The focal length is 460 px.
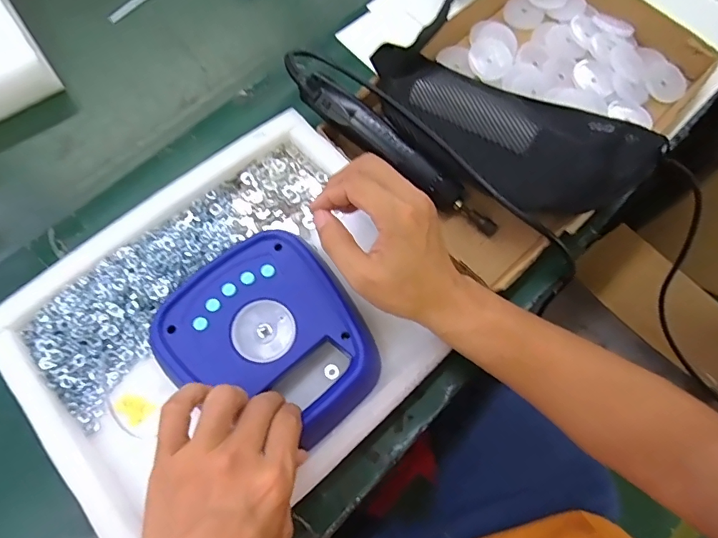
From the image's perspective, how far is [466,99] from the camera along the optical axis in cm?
49.5

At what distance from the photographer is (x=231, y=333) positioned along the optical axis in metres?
0.38

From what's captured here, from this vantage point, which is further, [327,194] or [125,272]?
[125,272]

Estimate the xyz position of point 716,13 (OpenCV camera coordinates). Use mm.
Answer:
(472, -337, 601)

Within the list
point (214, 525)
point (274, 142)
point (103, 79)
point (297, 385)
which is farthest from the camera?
point (103, 79)

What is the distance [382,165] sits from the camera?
1.206 feet

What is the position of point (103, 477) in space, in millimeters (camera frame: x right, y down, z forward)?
(-206, 168, 366)

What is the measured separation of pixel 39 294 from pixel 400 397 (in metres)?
0.34

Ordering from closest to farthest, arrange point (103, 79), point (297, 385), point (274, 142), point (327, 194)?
point (327, 194), point (297, 385), point (274, 142), point (103, 79)

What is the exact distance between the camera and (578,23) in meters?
0.57

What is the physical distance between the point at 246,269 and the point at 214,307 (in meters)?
0.04

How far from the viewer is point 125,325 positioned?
0.41 m

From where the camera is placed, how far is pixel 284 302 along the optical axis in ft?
1.28

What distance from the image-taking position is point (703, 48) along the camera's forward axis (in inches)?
20.58

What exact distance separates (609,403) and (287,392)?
270 millimetres

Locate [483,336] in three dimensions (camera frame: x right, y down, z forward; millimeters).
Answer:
(101, 55, 371)

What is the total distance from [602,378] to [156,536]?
1.131 ft

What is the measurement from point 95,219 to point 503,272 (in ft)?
1.39

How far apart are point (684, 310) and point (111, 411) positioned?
1020mm

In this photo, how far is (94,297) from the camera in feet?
1.34

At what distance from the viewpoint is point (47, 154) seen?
510mm

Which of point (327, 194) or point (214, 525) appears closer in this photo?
point (214, 525)

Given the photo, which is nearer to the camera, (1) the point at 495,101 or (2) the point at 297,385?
(2) the point at 297,385
